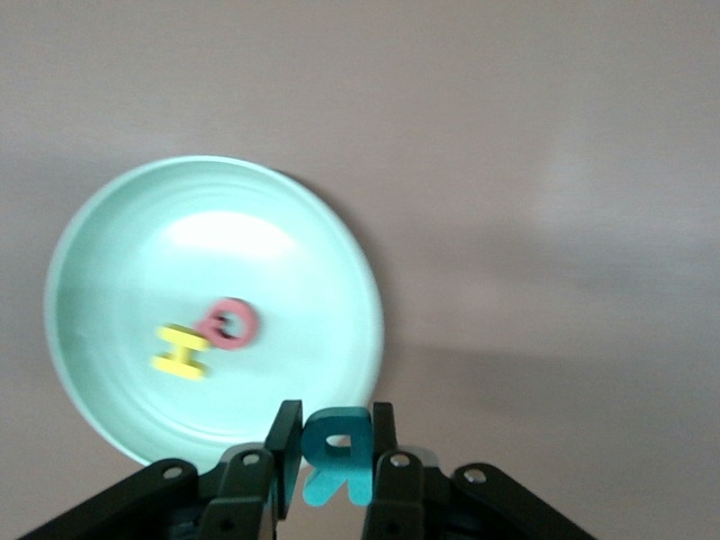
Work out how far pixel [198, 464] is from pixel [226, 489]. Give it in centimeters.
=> 19.6
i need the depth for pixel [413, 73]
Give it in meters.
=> 0.253
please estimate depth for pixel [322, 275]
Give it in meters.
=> 0.261
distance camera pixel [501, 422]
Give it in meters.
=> 0.278
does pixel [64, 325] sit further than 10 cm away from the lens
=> Yes
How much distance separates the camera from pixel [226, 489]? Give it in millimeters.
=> 107
